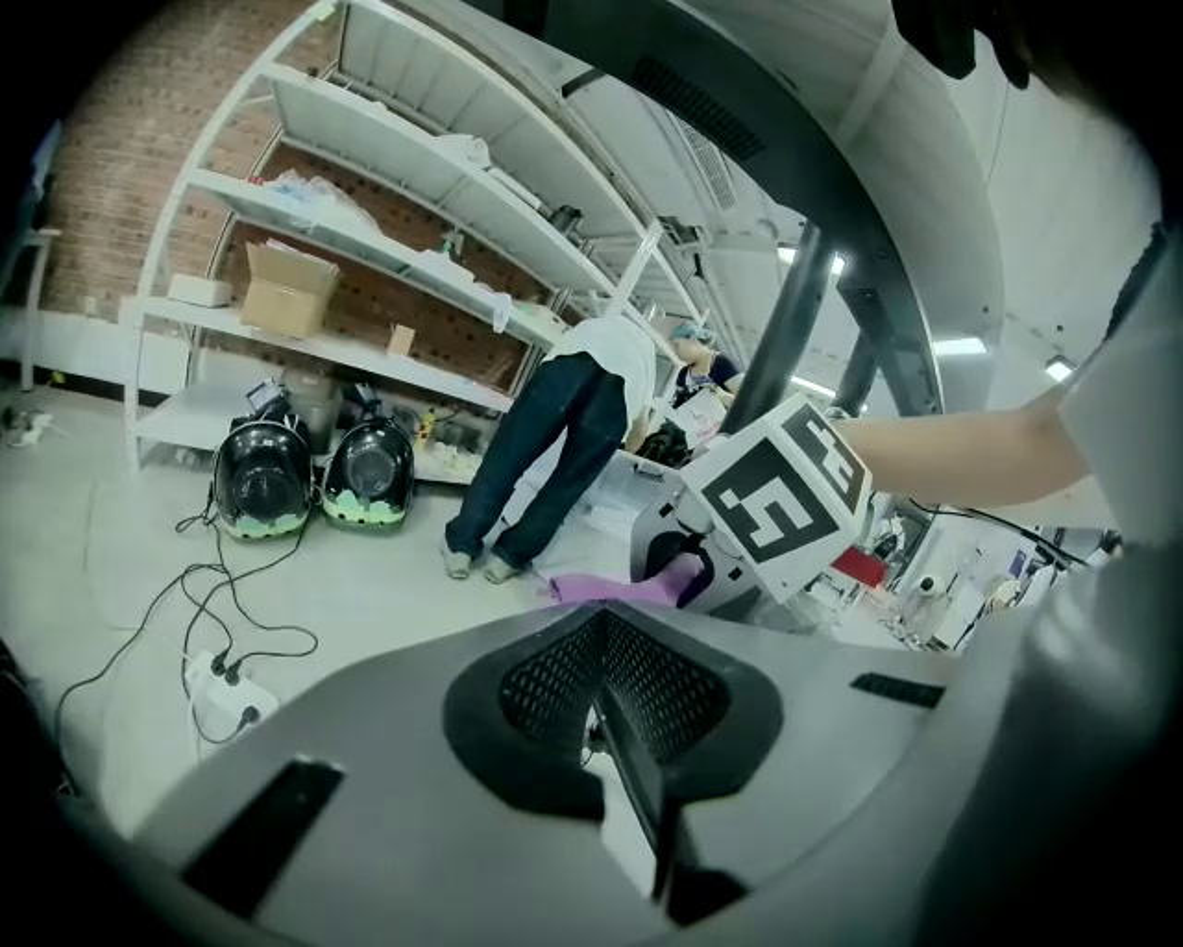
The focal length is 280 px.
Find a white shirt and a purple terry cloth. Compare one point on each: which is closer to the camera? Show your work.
White shirt: pixel (618, 343), depth: about 80.5 cm
Purple terry cloth: pixel (668, 579), depth: about 21.4 cm
Compare the depths: 21.4 < 80.5
Closer: purple terry cloth
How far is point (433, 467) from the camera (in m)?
1.273
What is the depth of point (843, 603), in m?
2.325
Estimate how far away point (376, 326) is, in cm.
124.5
